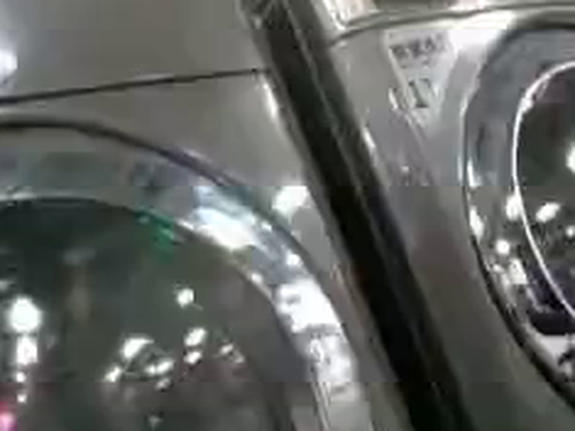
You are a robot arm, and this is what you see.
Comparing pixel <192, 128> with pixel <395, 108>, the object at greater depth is pixel <395, 108>.
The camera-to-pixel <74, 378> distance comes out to sixty-five centimetres.
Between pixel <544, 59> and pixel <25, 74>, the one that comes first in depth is pixel <25, 74>.
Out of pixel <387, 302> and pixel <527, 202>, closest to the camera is pixel <387, 302>.
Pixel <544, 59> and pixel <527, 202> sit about eighteen centimetres from each other.
